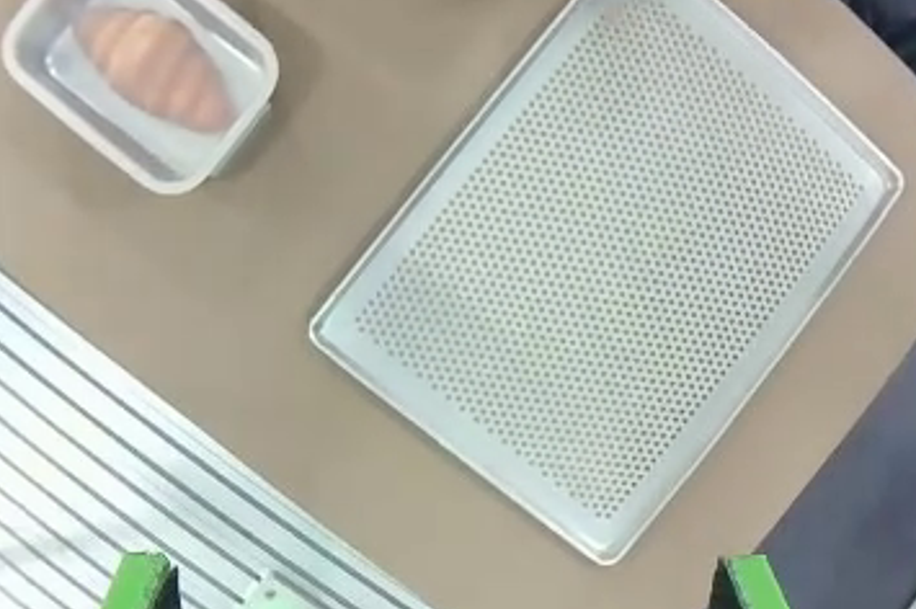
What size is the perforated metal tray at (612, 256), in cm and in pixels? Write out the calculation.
Real size: about 40.9 cm
Edges: (456, 452), (776, 54)
Size in the image = sqrt((776 - 456)^2 + (452 - 54)^2) = 511 px
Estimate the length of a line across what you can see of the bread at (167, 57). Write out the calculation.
Real size: about 6.7 cm
Edges: (127, 98), (191, 34)
Size in the image = sqrt((191 - 127)^2 + (98 - 34)^2) = 91 px
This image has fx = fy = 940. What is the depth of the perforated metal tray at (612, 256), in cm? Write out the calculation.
Depth = focal length * real size / size in the image = 940 * 40.9 / 511 = 75.2 cm
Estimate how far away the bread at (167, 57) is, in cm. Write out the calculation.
Depth = focal length * real size / size in the image = 940 * 6.7 / 91 = 69.2 cm
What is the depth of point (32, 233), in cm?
68.6
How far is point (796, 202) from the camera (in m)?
0.715
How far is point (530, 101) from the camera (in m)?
0.697
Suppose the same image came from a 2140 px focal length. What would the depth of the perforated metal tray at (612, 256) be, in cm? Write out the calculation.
Depth = focal length * real size / size in the image = 2140 * 40.9 / 511 = 171.3 cm
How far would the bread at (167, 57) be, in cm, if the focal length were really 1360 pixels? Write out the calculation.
Depth = focal length * real size / size in the image = 1360 * 6.7 / 91 = 100.1 cm
